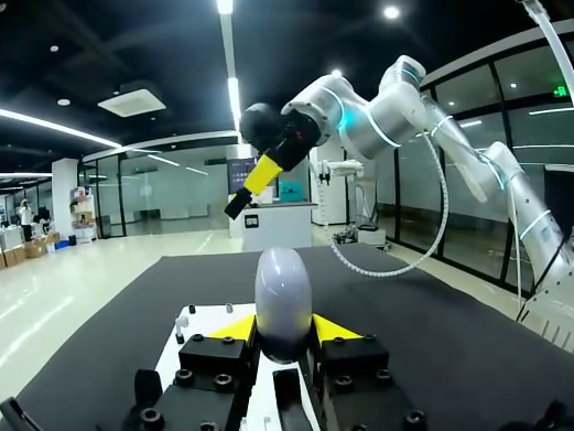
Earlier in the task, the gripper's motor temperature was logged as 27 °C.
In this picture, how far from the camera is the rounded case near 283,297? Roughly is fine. 0.1 m.
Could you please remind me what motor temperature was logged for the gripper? The gripper's motor temperature was logged as 27 °C.
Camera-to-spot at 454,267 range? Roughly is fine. 2.1 m.
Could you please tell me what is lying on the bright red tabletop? The tabletop is dark grey or black, not red.
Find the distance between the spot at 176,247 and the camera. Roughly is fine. 3.5 m.
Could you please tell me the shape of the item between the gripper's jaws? Rounded, like an elongated egg
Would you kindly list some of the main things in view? Robot arm, gripper, table, ceiling lights, glass partitions
